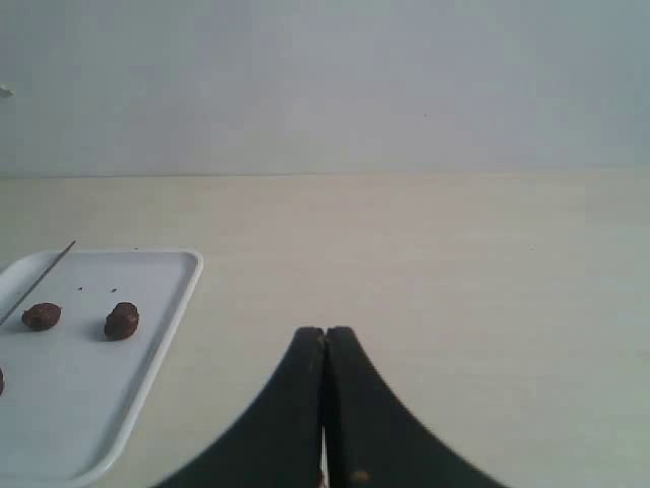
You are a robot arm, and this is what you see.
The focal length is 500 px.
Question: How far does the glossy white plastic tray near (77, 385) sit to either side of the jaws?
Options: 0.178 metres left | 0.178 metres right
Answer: 0.178 metres left

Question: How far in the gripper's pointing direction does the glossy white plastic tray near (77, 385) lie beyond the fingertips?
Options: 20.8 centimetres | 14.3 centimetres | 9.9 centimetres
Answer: 20.8 centimetres

